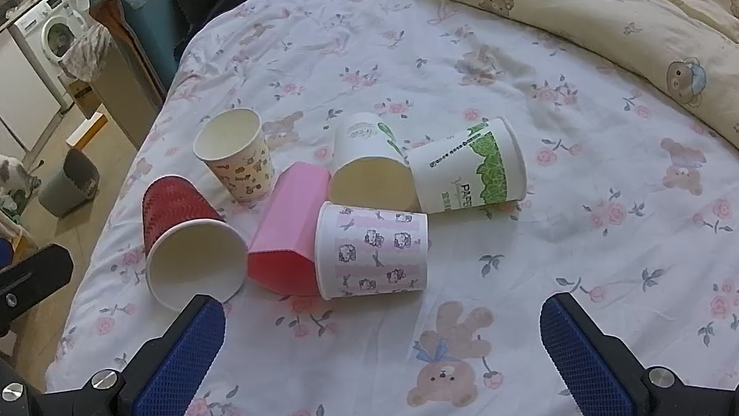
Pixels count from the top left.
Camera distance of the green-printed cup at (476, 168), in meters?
Roughly 0.275 meters.
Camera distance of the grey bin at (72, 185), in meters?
Roughly 1.151 meters.
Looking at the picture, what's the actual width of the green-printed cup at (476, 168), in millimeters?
I'd put it at 56 millimeters.
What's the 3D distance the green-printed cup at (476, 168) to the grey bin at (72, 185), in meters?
I'd say 1.552 meters.
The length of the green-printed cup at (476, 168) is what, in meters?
0.082 meters end to end.
